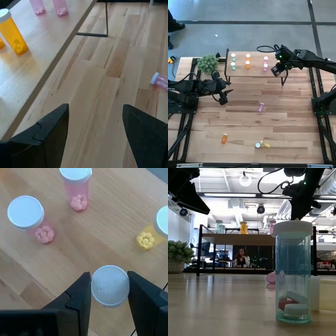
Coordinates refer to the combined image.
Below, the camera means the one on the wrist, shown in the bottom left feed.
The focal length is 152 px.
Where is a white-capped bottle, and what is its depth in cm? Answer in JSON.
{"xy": [110, 286], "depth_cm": 9.9}
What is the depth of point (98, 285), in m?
0.099
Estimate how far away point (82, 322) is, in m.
0.070
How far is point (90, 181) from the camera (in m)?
0.191
